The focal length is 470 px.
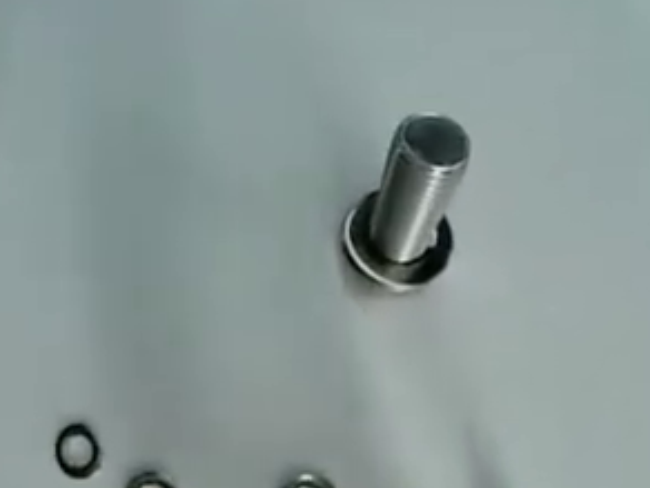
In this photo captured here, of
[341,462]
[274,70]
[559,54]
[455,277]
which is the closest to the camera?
[341,462]

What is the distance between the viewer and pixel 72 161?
17.9 cm

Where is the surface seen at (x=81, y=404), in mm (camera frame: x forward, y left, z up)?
(135, 81, -51)

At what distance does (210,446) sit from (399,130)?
105 mm

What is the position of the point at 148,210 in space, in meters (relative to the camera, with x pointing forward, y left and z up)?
(0.168, 0.065, 0.014)

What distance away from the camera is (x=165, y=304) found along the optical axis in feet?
0.498

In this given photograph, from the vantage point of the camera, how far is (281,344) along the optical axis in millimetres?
147

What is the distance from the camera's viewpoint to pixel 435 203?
116 mm

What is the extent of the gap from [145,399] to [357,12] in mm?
208

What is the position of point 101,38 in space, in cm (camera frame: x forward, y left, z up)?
(21.7, 11.5, 11.5)

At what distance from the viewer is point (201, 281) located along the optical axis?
156mm

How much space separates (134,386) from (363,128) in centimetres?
13.1

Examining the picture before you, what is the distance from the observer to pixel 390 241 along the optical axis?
0.441 ft

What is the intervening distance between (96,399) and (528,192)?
17.8 cm

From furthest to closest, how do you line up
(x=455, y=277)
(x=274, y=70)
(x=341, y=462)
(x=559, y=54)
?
(x=559, y=54), (x=274, y=70), (x=455, y=277), (x=341, y=462)

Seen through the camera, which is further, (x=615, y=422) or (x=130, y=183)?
(x=130, y=183)

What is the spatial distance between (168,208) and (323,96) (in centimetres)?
8.1

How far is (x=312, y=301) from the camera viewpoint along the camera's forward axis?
0.506ft

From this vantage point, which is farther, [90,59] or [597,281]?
[90,59]

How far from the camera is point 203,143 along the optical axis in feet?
0.600

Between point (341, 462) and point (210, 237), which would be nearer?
point (341, 462)

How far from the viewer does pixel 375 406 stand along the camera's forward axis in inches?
5.49
